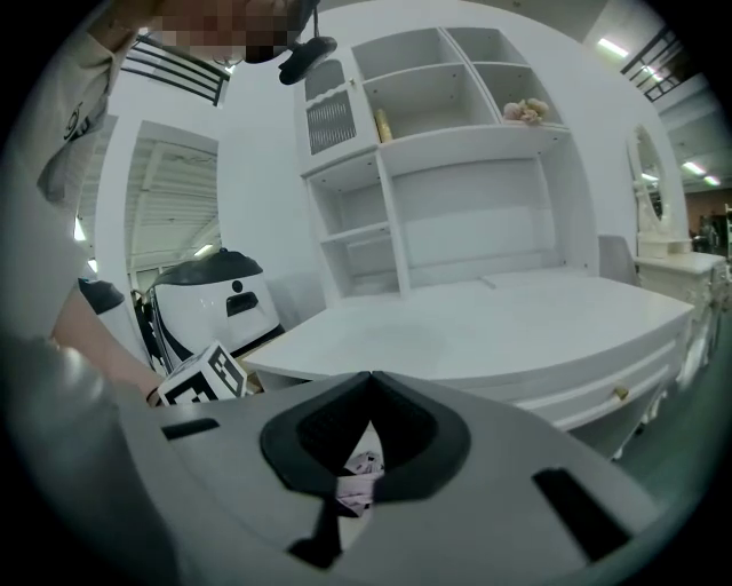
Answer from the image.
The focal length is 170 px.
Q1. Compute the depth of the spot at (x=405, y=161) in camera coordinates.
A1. I'd say 21.8 inches.

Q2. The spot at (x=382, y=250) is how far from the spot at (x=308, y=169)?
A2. Roughly 17.2 inches in a straight line.

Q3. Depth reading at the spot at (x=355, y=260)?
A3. 31.6 inches.

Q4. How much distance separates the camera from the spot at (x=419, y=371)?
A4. The camera is 7.9 inches from the spot at (x=419, y=371).

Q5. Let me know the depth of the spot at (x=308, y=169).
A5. Estimated at 20.5 inches.

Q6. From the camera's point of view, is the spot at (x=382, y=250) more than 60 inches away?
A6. no

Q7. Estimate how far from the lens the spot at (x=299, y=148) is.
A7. Roughly 20.3 inches.

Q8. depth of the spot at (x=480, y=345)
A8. Approximately 8.7 inches.

